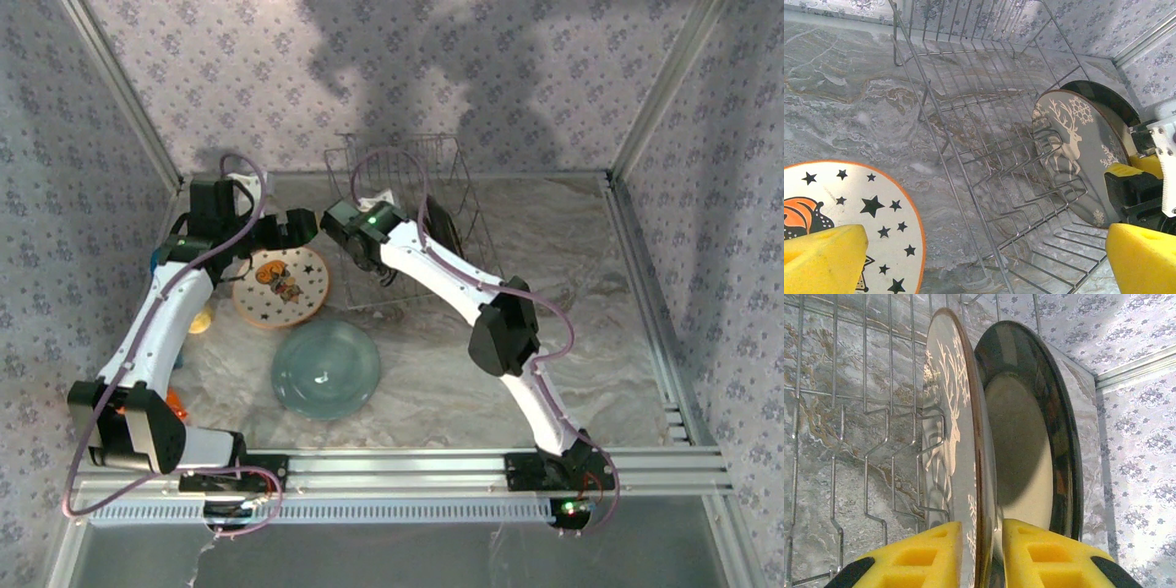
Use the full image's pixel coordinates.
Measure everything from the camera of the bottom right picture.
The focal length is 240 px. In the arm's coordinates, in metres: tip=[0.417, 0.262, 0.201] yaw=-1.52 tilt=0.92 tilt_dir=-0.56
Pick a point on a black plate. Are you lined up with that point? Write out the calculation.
Black plate: pixel (1029, 367)
Going straight down, the gripper lands at: (872, 519)
Gap right in the picture ≈ 0.042 m
Gap up in the picture ≈ 0.091 m
Picture right, in the arm's axes = (cos(yaw), sin(yaw)) = (cos(-1.52), sin(-1.52)) = (0.051, -0.999)
Picture up, in the arm's axes = (-sin(yaw), cos(yaw)) = (0.999, 0.051)
Move = gap right × picture right + gap up × picture up = 0.042 × (0.051, -0.999) + 0.091 × (0.999, 0.051) = (0.093, -0.037) m
Target = tip + move = (0.417, 0.262) + (0.093, -0.037) = (0.510, 0.225) m
Length of the move = √(0.093² + (-0.037)²) = 0.100 m
Lined up (within 0.02 m)? 0.100 ≥ 0.02, so no
